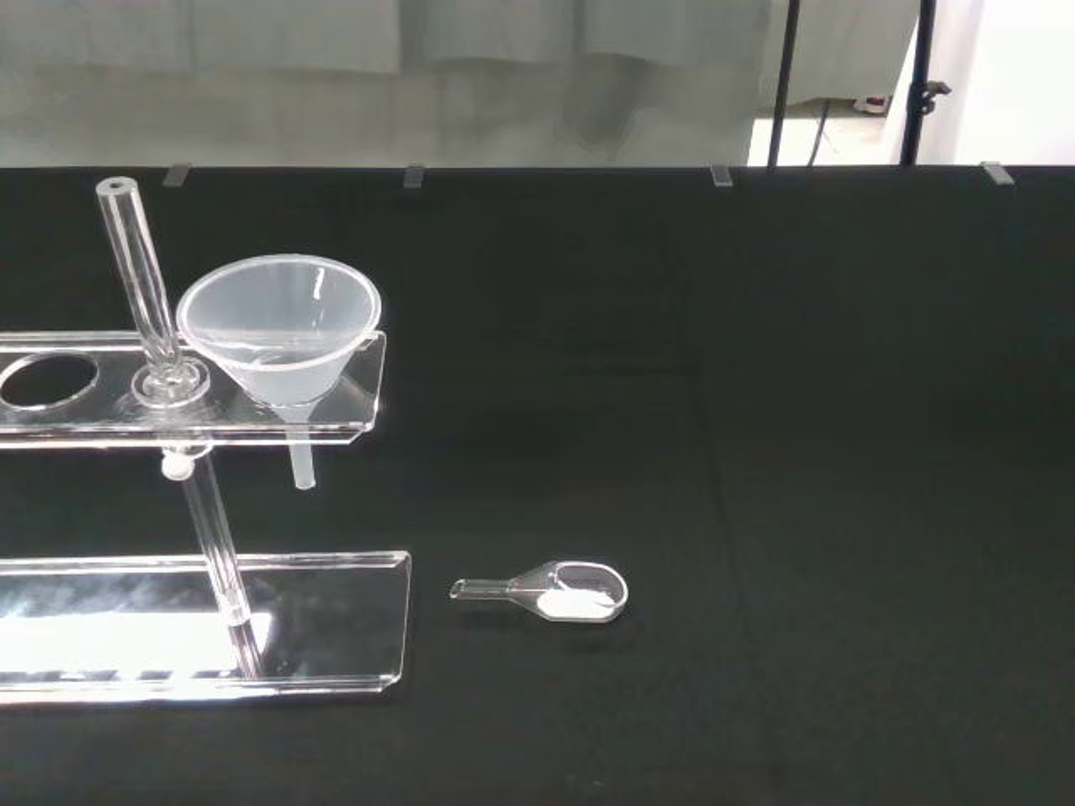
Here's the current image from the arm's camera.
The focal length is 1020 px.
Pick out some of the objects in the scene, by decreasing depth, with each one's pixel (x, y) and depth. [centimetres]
black metal stand: [921, 96], 123.2 cm
clear glass scoop: [555, 590], 61.6 cm
clear plastic funnel: [283, 328], 50.1 cm
clear acrylic funnel stand: [277, 350], 49.3 cm

